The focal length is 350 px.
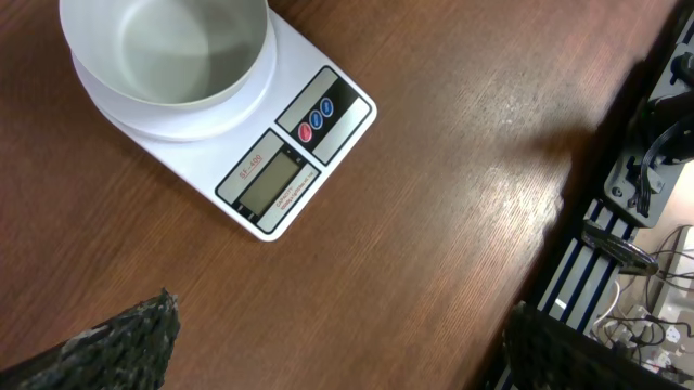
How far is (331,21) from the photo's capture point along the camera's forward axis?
0.327 meters

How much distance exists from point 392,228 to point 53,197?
272 millimetres

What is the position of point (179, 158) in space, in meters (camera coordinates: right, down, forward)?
(-0.127, -0.028, 0.266)

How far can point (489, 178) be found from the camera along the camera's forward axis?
0.344 meters

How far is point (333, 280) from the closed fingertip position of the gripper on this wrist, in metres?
0.212

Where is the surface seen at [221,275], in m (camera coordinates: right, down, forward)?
(-0.102, 0.065, 0.286)

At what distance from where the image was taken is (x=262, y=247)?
0.294 meters

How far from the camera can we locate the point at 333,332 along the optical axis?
29.9 cm

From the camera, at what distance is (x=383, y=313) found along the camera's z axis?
12.17 inches

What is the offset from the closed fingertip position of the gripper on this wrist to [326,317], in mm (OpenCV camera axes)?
(-17, 70, 204)

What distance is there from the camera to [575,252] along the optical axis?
337mm

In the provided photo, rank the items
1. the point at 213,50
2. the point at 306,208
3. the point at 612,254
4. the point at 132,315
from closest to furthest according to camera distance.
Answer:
the point at 132,315, the point at 213,50, the point at 306,208, the point at 612,254

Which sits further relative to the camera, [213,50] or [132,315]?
[213,50]

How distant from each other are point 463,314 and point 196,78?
300 millimetres

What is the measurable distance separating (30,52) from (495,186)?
0.413m

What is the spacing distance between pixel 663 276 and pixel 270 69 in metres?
0.447

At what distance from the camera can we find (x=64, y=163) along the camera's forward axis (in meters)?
0.272

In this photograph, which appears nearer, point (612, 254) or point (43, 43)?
point (43, 43)

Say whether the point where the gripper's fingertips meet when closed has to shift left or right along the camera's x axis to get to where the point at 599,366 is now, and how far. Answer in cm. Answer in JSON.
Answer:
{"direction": "right", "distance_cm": 4.8}

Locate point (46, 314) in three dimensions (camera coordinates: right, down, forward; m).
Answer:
(-0.224, 0.089, 0.259)

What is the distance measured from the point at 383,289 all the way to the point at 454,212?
0.325 feet

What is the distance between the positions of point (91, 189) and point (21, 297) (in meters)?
0.091

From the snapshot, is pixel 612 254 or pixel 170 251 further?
pixel 612 254

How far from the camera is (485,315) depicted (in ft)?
1.078

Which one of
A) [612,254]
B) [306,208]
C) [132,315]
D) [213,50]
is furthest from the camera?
[612,254]

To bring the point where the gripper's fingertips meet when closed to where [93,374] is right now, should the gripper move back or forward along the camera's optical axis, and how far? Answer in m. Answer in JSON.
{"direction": "back", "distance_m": 0.030}

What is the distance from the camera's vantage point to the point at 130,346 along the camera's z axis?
2.96 inches
